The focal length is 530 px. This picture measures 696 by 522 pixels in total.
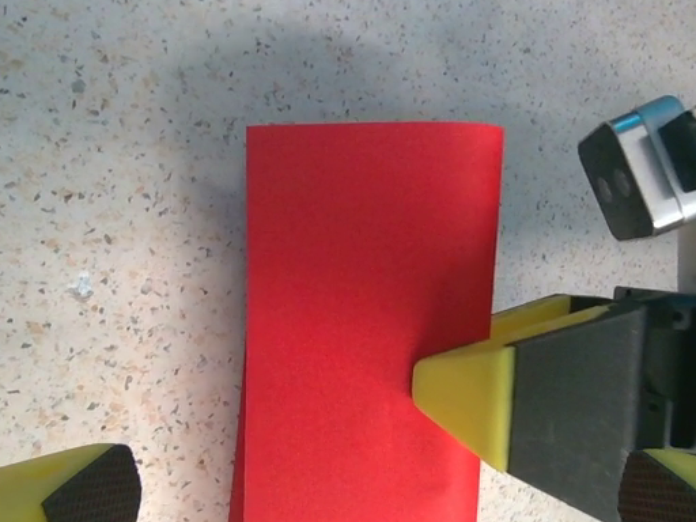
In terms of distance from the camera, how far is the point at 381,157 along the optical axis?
0.522 ft

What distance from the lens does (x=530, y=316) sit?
0.632ft

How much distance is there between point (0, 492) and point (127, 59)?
17.1cm

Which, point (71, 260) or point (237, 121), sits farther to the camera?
point (237, 121)

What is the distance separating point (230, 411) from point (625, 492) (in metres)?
0.16

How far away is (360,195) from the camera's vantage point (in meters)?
0.16

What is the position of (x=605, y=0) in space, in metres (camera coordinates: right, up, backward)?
(0.188, 0.190, -0.380)

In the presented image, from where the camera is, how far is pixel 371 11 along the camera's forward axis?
0.865ft

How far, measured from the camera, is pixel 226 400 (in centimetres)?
21.2

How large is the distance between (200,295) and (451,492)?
0.387 ft

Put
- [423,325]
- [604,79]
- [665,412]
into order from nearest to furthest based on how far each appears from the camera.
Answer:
[665,412], [423,325], [604,79]

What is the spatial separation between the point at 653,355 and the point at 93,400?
18.1cm

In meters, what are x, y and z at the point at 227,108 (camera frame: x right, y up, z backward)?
(-0.049, 0.062, -0.221)

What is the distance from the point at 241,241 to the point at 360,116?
0.09 meters

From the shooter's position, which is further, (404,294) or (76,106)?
(76,106)

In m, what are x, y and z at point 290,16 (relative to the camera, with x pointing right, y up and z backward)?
(-0.025, 0.108, -0.239)

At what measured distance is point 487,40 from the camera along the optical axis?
1.012ft

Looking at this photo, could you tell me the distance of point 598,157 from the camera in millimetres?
177

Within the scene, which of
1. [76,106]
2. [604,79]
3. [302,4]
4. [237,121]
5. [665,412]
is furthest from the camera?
[604,79]

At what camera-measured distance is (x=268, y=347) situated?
164mm

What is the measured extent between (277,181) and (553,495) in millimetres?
118

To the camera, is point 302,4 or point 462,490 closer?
point 462,490

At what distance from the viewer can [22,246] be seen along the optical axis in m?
0.18
